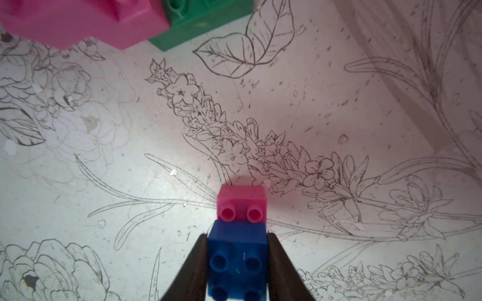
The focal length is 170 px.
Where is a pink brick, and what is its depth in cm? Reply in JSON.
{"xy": [241, 201], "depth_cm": 10.4}
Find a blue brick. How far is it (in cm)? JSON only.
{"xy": [238, 261], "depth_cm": 8.5}
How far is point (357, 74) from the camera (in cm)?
10.7
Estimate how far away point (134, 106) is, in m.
0.120
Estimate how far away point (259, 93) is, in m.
0.113
